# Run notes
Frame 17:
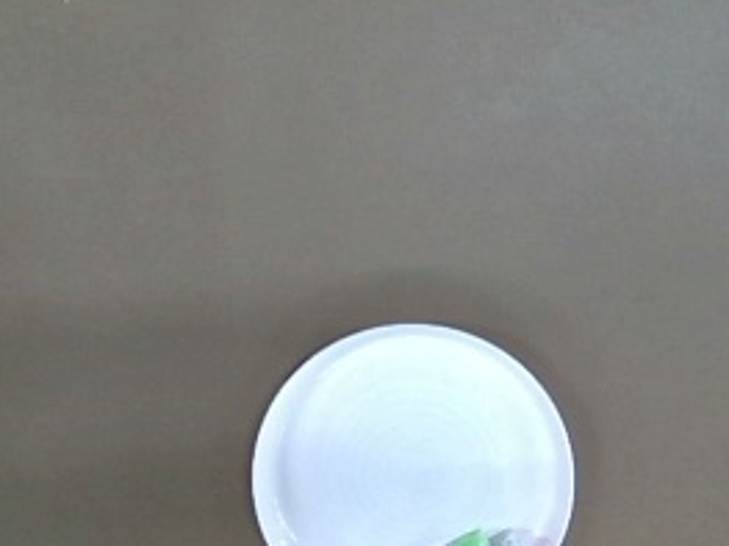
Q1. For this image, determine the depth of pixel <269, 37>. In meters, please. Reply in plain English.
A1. In camera coordinates, pixel <269, 37> has a depth of 0.610 meters.

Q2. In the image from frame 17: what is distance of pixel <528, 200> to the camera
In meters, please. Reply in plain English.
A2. The depth of pixel <528, 200> is 0.605 meters.

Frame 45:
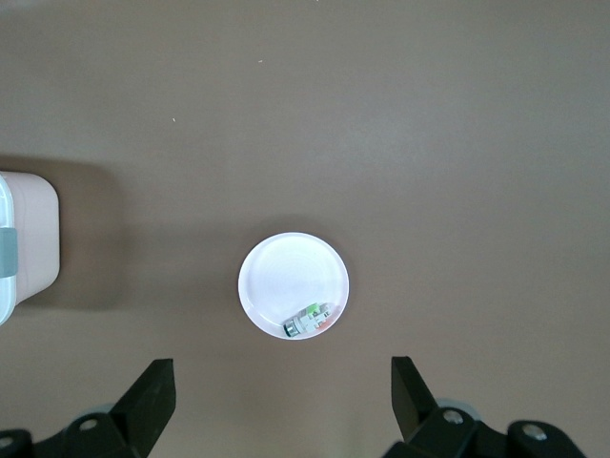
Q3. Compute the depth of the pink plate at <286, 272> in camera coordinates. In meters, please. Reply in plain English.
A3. The photo places the pink plate at <286, 272> at a depth of 0.626 meters.

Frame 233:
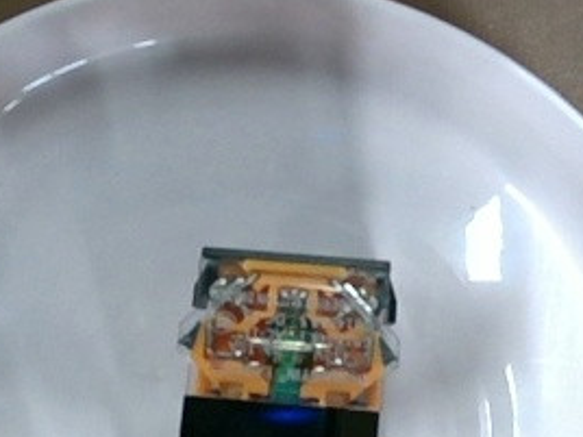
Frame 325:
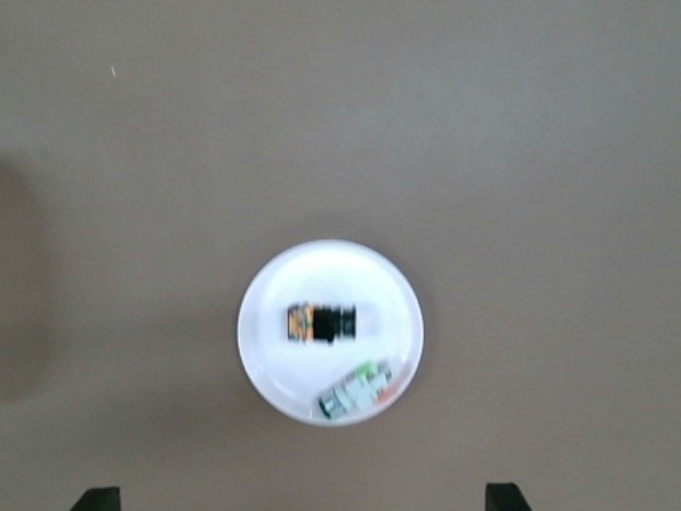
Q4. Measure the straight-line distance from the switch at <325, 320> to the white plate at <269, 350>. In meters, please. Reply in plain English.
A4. Between the switch at <325, 320> and the white plate at <269, 350>, the distance is 0.068 meters.

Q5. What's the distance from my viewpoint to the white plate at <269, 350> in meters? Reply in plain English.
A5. The estimated depth of the white plate at <269, 350> from the camera is 0.632 meters.

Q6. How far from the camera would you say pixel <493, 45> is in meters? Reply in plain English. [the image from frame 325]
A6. The camera sees pixel <493, 45> at a depth of 0.601 meters.

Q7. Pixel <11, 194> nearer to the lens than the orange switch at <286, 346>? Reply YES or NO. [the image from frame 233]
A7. NO

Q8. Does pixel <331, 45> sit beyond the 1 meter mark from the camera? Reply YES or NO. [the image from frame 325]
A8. NO

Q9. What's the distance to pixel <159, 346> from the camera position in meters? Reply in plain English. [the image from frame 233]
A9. The distance between the camera and pixel <159, 346> comes out to 0.173 meters.

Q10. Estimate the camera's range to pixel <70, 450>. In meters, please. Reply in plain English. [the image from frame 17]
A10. Pixel <70, 450> has a depth from the camera of 0.645 meters.

